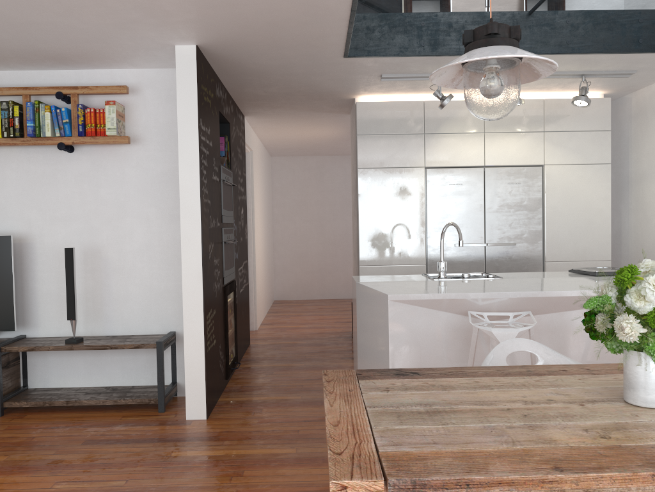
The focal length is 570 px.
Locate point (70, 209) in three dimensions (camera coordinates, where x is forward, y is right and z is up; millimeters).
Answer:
(4318, -1960, 280)

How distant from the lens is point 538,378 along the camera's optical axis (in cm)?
203

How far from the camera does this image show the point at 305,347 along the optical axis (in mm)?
6056

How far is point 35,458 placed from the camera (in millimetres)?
3247

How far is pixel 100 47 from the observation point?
148 inches

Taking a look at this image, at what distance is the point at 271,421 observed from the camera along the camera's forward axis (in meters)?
3.79

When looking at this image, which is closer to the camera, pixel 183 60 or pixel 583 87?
pixel 183 60

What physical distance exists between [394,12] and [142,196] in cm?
230

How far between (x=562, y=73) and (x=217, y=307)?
3336 millimetres

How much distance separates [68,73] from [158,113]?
0.74m

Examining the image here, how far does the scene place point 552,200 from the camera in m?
5.36

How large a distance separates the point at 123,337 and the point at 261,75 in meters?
2.31

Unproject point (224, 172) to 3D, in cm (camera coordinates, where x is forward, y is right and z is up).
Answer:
(471, -86, 61)

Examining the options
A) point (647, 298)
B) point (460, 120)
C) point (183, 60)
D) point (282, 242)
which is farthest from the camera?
point (282, 242)

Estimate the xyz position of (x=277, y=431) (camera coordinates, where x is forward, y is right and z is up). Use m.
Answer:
(3.60, -0.31, -1.17)

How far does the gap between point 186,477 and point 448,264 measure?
323 centimetres

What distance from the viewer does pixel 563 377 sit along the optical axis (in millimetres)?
2051

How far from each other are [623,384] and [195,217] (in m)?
2.78

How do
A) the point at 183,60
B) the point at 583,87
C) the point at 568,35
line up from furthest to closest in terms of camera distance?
the point at 583,87 > the point at 568,35 > the point at 183,60

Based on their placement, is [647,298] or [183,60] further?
[183,60]

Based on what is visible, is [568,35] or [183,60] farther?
[568,35]

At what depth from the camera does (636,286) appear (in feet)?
5.51

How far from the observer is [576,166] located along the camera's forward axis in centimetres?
535
